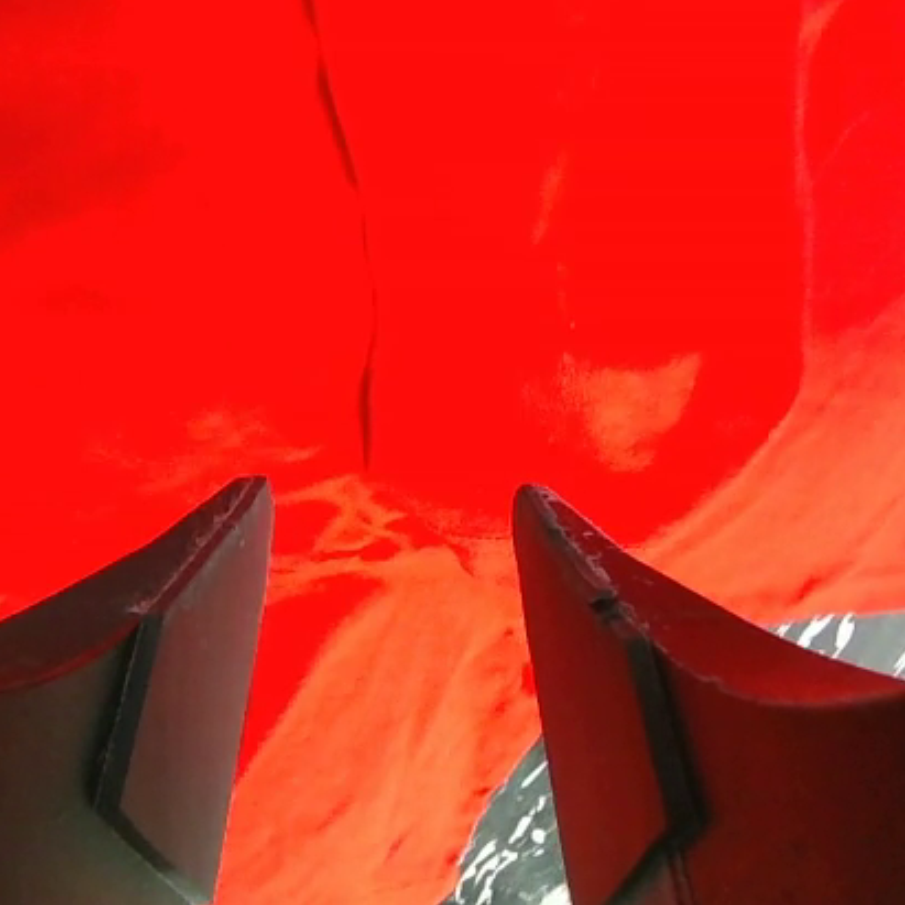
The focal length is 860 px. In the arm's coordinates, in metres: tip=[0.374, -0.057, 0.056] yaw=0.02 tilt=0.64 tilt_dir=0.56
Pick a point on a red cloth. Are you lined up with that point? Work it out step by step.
Red cloth: at (710, 241)
Where the gripper would land, going straight down: (283, 392)
Gap right in the image ≈ 0.127 m
Gap up in the image ≈ 0.008 m
Image right, in the arm's axes = (cos(yaw), sin(yaw)) = (cos(0.02), sin(0.02)) = (1.000, 0.020)
Image up, in the arm's axes = (-sin(yaw), cos(yaw)) = (-0.020, 1.000)
Move = gap right × image right + gap up × image up = 0.127 × (1.000, 0.020) + 0.008 × (-0.020, 1.000) = (0.127, 0.011) m
Target = tip + move = (0.374, -0.057) + (0.127, 0.011) = (0.501, -0.046) m
Distance to move = √(0.127² + 0.011²) = 0.127 m
Lined up (within 0.02 m)? 0.127 ≥ 0.02, so no
